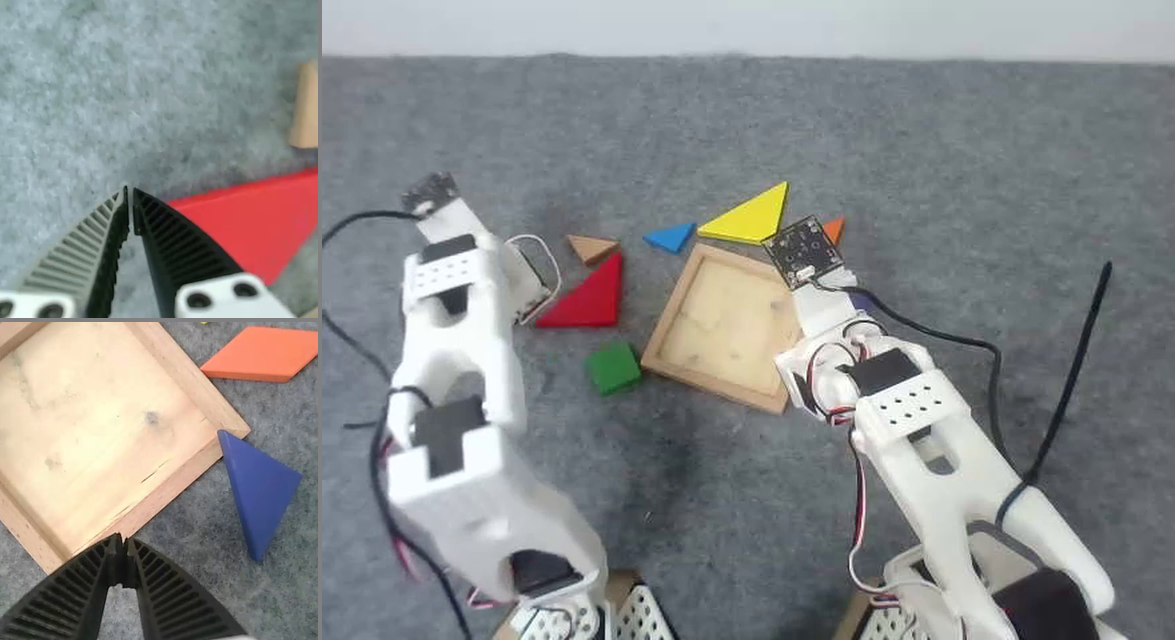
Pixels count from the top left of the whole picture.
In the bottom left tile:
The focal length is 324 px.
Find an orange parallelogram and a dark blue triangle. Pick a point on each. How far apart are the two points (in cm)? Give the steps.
Orange parallelogram: at (269, 352), depth ≈ 17.0 cm
Dark blue triangle: at (257, 490), depth ≈ 16.1 cm
Gap across the image ≈ 7.2 cm
Depth gap = 17.0 - 16.1 = 0.9 cm
Total distance = √(gap across the image² + depth gap²) = √(7.2² + 0.9²) = 7.3 cm
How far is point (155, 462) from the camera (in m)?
0.17
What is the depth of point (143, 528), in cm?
16.9
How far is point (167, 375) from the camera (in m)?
0.17
